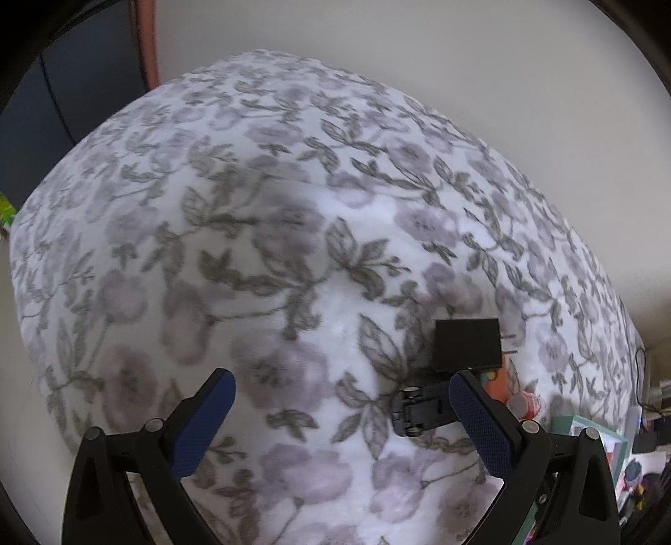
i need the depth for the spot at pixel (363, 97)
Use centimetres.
32.6 centimetres

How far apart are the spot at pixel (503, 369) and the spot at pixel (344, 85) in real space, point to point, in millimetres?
472 millimetres

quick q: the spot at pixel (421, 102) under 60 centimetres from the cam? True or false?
true

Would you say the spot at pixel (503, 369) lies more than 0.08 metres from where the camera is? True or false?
true

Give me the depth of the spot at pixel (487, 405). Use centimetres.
7.7 centimetres

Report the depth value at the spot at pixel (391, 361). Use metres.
0.187 metres

